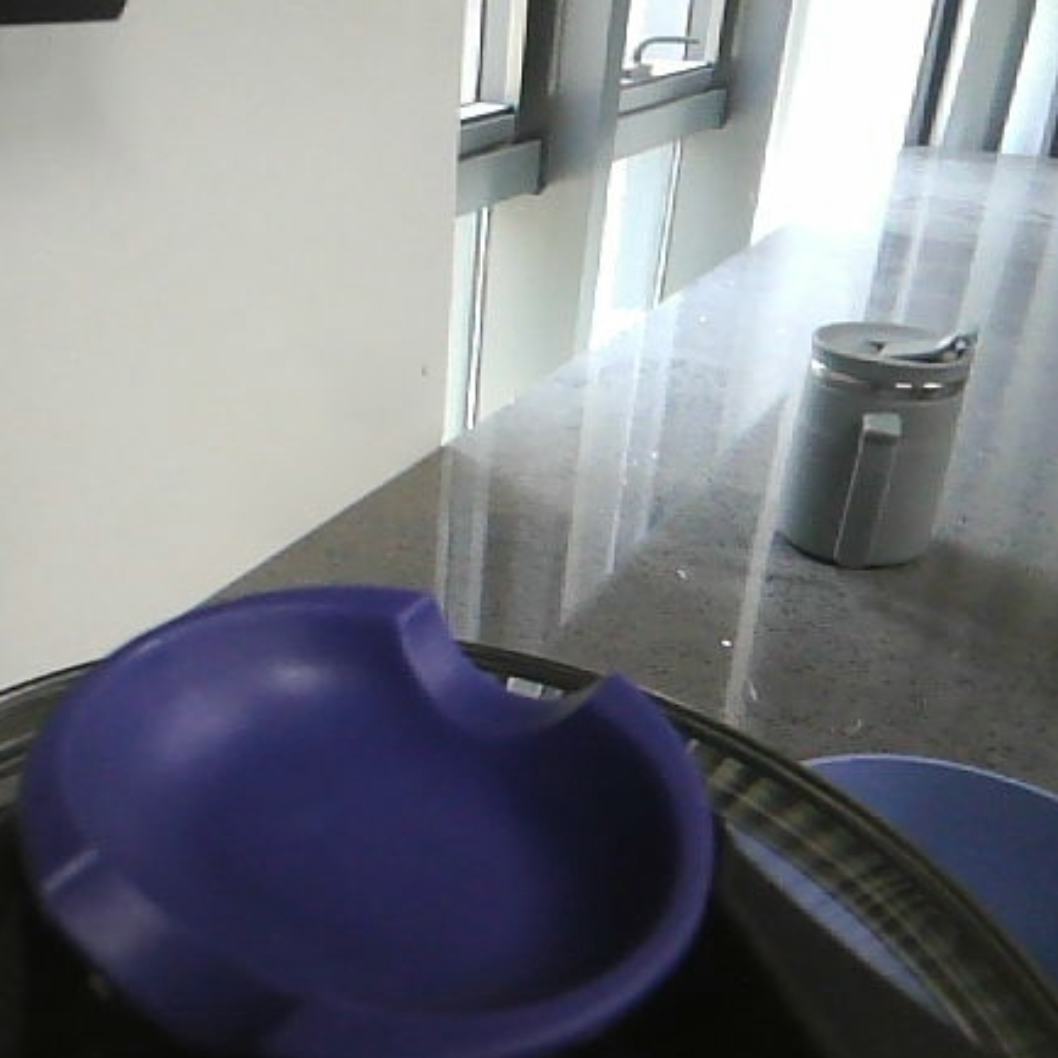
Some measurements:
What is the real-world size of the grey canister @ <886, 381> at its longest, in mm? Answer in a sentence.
In the real world, the longest dimension of the grey canister @ <886, 381> is about 140 millimeters.
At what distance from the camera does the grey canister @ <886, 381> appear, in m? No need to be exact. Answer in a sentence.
In this image, the depth of the grey canister @ <886, 381> is roughly 0.65 meters.
